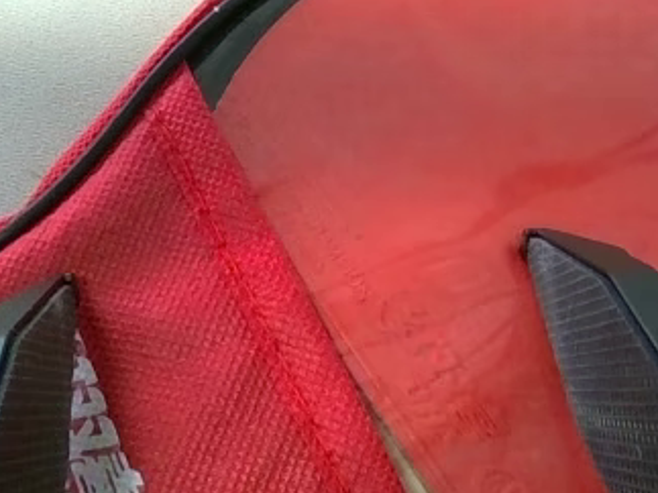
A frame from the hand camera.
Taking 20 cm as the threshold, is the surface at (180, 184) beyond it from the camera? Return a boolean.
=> False
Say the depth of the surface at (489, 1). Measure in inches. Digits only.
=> 5.6
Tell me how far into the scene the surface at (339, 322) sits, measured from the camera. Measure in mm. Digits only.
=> 127
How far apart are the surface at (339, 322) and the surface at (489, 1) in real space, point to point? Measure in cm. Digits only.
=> 6.4
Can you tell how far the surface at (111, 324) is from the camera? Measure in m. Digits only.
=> 0.122
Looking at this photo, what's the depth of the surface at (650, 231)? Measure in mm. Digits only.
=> 130
